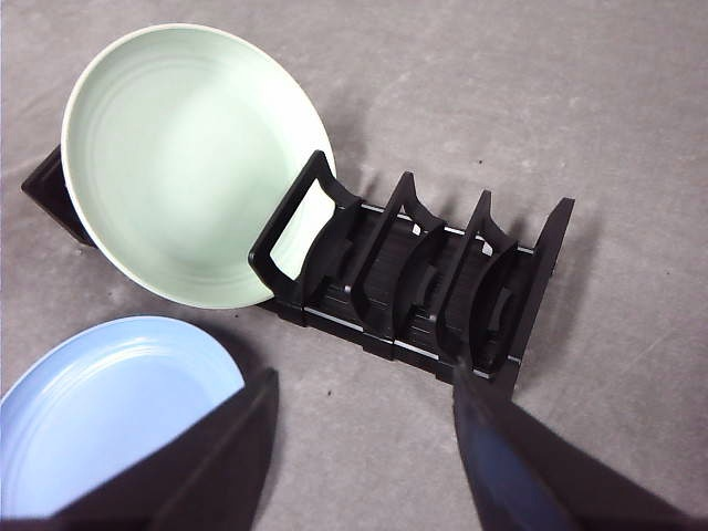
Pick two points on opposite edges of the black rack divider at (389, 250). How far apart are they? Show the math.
Physical size ≈ 18.3 cm
Opposite edges: (274, 211), (540, 301)
Size in the image = √((540 − 274)² + (301 − 211)²) = 281 px
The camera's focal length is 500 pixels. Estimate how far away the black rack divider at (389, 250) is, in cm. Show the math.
Depth = focal length × physical size / size in the image = 500 × 18.3 / 281 = 32.6 cm
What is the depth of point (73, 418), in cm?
36.9
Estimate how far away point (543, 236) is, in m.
0.325
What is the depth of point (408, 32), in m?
0.551
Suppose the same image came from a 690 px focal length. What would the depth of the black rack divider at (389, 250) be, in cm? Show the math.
Depth = focal length × physical size / size in the image = 690 × 18.3 / 281 = 44.9 cm
